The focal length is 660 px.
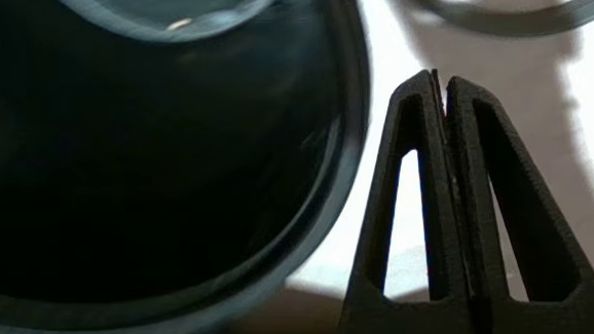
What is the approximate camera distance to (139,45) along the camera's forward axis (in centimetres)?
47.9

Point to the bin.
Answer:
(40, 61)

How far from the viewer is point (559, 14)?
1.608ft

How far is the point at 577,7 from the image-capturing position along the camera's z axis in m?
0.486

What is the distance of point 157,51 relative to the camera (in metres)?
0.479

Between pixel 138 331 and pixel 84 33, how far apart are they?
0.225 meters

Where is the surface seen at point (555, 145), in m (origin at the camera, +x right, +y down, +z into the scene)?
(0.227, -0.019, 0.556)

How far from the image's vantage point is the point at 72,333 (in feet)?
1.089

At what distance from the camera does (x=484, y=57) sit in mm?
515

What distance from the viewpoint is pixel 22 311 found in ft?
1.118

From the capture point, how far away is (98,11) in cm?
47.5

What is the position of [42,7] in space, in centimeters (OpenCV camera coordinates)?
(-16.3, -10.4, 44.7)
